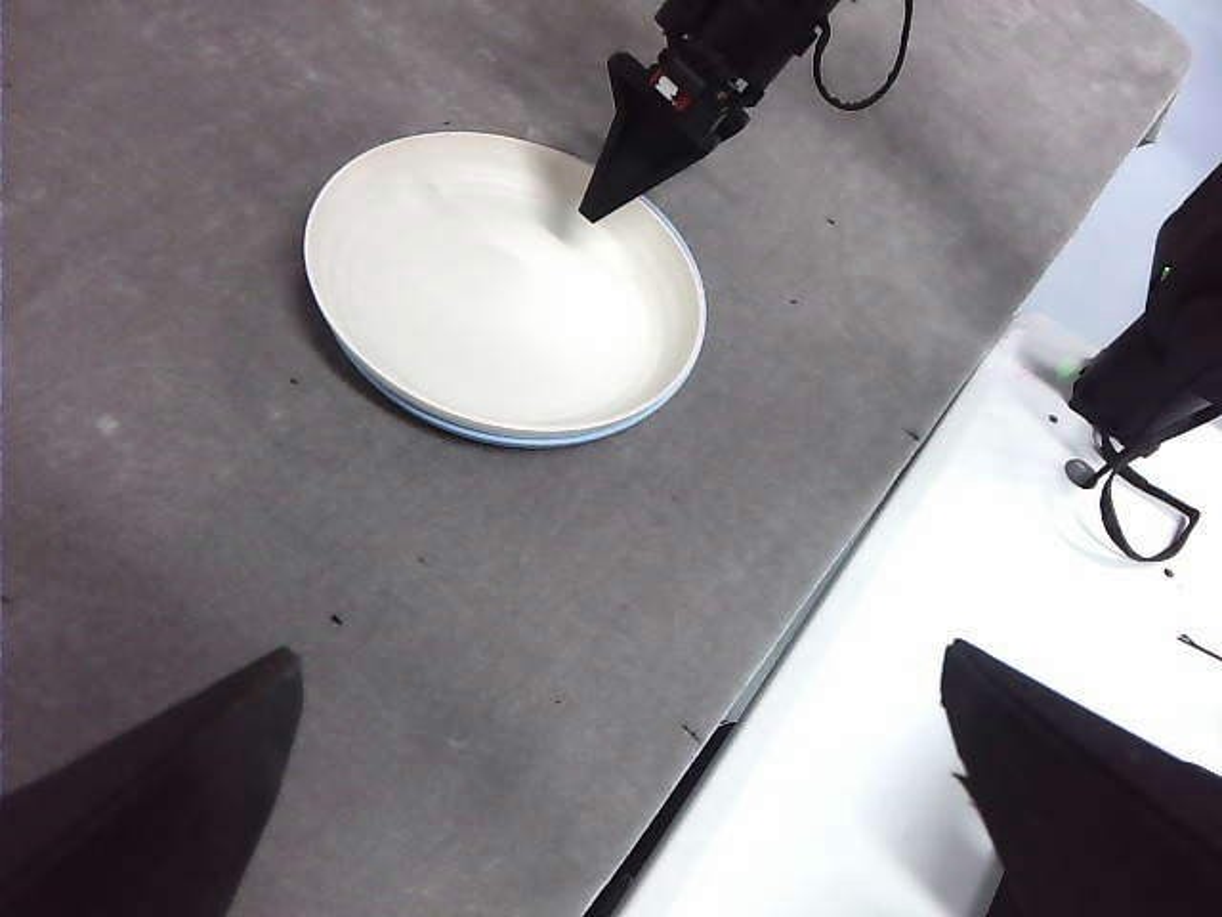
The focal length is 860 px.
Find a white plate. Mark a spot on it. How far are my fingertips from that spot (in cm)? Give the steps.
Where the fingertips would meet: at (632, 668), depth: about 12.3 cm
White plate: at (501, 283), depth: about 46.6 cm
Ahead = object depth - fingertip depth = 46.6 - 12.3 = 34.3 cm
Right of the fingertips: about -6.8 cm
Down from the fingertips: about -12.4 cm
Straight-line distance = sqrt(ahead^2 + right^2 + down^2) = sqrt(34.3^2 + (-6.8)^2 + (-12.4)^2) = 37.1 cm
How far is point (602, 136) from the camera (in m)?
0.55
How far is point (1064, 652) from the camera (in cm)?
43.7
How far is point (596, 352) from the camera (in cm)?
45.9
